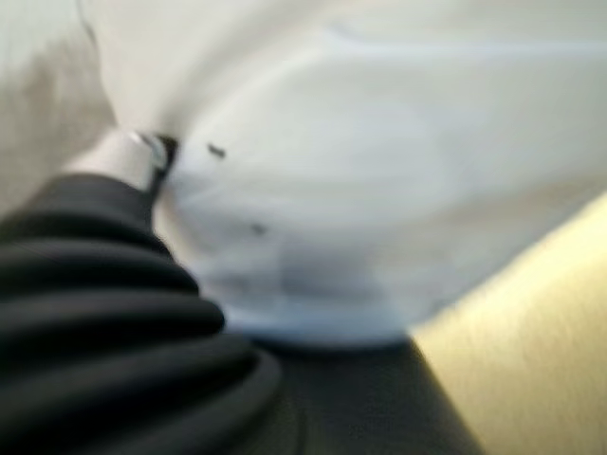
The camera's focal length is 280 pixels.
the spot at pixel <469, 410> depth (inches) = 14.4
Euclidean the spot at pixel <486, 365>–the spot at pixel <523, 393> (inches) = 2.0
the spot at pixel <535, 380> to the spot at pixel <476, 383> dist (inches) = 2.7
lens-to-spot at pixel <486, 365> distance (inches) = 14.6
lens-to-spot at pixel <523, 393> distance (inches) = 13.9
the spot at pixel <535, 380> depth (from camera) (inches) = 13.9
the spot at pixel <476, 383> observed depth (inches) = 14.5
